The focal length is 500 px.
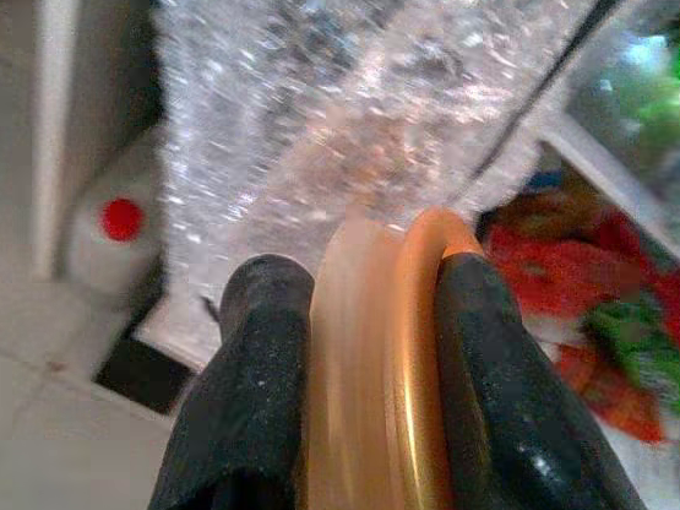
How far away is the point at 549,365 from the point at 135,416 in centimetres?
73.8

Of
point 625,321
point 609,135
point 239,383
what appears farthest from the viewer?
point 625,321

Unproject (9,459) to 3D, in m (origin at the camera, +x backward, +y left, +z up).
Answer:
(-0.606, 0.417, -0.257)

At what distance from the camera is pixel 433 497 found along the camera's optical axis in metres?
0.06

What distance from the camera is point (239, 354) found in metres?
0.07

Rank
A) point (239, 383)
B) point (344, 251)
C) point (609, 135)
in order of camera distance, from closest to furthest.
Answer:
point (239, 383) → point (344, 251) → point (609, 135)

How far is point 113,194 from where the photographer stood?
561 mm

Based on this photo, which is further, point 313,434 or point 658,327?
point 658,327

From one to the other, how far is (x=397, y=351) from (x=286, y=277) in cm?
2.8

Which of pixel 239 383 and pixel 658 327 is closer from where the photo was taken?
pixel 239 383

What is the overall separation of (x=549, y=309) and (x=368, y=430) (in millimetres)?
539

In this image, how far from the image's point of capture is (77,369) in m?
0.68

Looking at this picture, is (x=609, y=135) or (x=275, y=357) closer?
(x=275, y=357)

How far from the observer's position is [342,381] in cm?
7.0

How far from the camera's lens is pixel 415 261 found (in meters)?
0.08

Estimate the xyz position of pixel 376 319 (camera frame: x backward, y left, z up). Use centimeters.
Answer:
(-7.5, -0.6, -1.0)

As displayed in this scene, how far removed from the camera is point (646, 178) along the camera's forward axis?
0.41 meters

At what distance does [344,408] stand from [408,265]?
26mm

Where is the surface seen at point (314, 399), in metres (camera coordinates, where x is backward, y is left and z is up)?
(-0.070, 0.004, -0.021)

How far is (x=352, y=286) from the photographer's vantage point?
82 mm

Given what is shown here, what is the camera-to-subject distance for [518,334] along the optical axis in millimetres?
67

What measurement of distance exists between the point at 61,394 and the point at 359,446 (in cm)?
72.5
